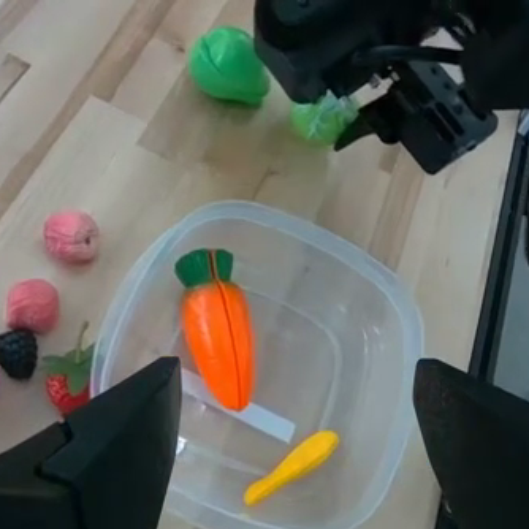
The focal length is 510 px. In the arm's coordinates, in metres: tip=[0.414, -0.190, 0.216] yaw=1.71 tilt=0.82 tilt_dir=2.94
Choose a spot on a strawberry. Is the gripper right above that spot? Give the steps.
Strawberry: at (67, 380)
Spot straight below the gripper: (150, 459)
Error right in the picture ~ -0.049 m
Error up in the picture ~ 0.034 m
Picture right, in the arm's axes = (cos(yaw), sin(yaw)) = (cos(1.71), sin(1.71)) = (-0.139, 0.990)
Picture up, in the arm's axes = (-sin(yaw), cos(yaw)) = (-0.990, -0.139)
Move = error right * picture right + error up * picture up = -0.049 * (-0.139, 0.990) + 0.034 * (-0.990, -0.139) = (-0.027, -0.053) m
New position = tip + move = (0.414, -0.190) + (-0.027, -0.053) = (0.387, -0.243) m
Length of the move = sqrt((-0.027)**2 + (-0.053)**2) = 0.059 m
Lined up (within 0.02 m)? 0.059 >= 0.02, so no
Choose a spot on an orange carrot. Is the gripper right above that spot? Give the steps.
Orange carrot: at (219, 336)
Spot straight below the gripper: (150, 459)
Error right in the picture ~ 0.026 m
Error up in the picture ~ 0.061 m
Picture right, in the arm's axes = (cos(yaw), sin(yaw)) = (cos(1.71), sin(1.71)) = (-0.139, 0.990)
Picture up, in the arm's axes = (-sin(yaw), cos(yaw)) = (-0.990, -0.139)
Move = error right * picture right + error up * picture up = 0.026 * (-0.139, 0.990) + 0.061 * (-0.990, -0.139) = (-0.064, 0.017) m
New position = tip + move = (0.414, -0.190) + (-0.064, 0.017) = (0.350, -0.173) m
Length of the move = sqrt((-0.064)**2 + 0.017**2) = 0.066 m
Lined up (within 0.02 m)? 0.066 >= 0.02, so no
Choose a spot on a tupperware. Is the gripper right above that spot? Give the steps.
Tupperware: at (385, 342)
Spot straight below the gripper: (150, 459)
Error right in the picture ~ 0.149 m
Error up in the picture ~ 0.079 m
Picture right, in the arm's axes = (cos(yaw), sin(yaw)) = (cos(1.71), sin(1.71)) = (-0.139, 0.990)
Picture up, in the arm's axes = (-sin(yaw), cos(yaw)) = (-0.990, -0.139)
Move = error right * picture right + error up * picture up = 0.149 * (-0.139, 0.990) + 0.079 * (-0.990, -0.139) = (-0.099, 0.137) m
New position = tip + move = (0.414, -0.190) + (-0.099, 0.137) = (0.315, -0.053) m
Length of the move = sqrt((-0.099)**2 + 0.137**2) = 0.169 m
Lined up (within 0.02 m)? 0.169 >= 0.02, so no
